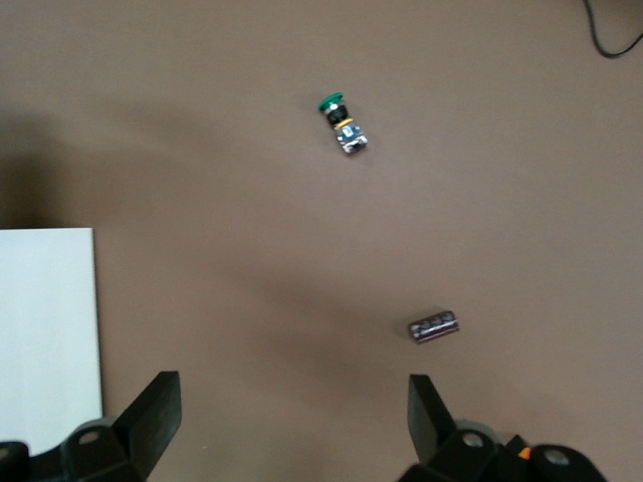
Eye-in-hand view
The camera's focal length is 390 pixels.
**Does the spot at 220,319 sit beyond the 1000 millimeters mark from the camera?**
Nope

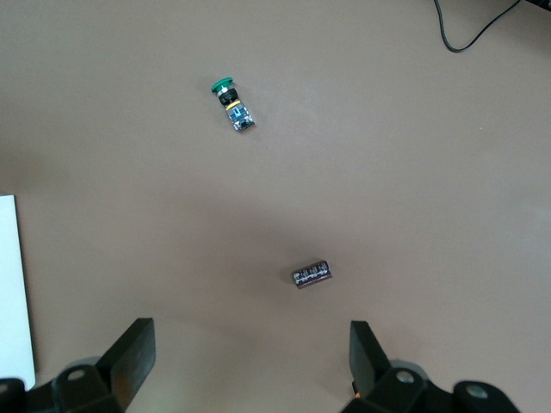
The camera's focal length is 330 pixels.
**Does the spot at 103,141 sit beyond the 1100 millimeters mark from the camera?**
Nope

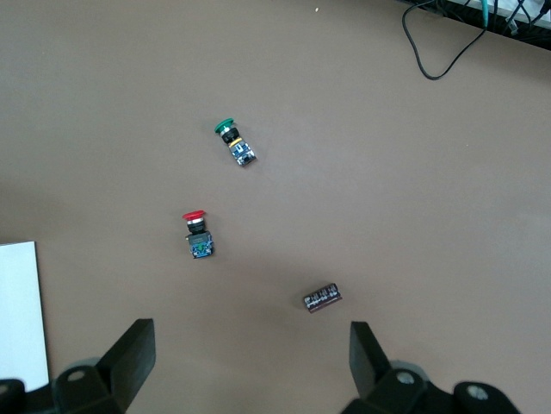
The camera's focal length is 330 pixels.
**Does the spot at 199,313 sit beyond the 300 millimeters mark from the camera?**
Yep

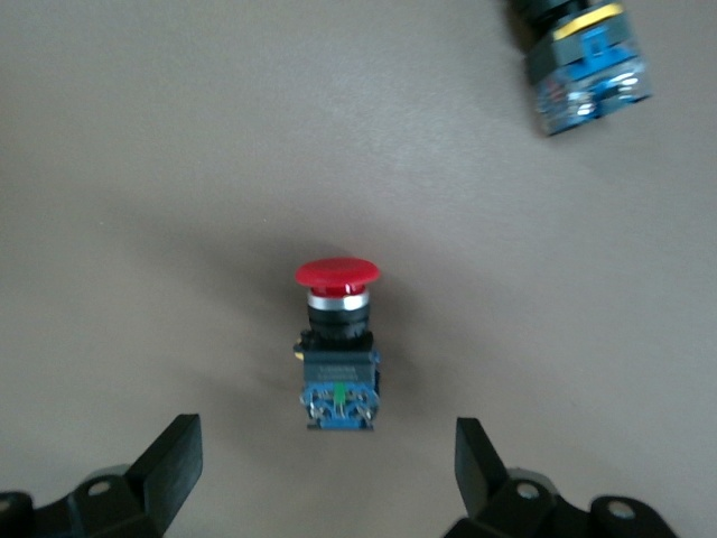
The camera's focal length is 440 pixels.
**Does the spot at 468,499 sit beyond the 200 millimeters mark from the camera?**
Nope

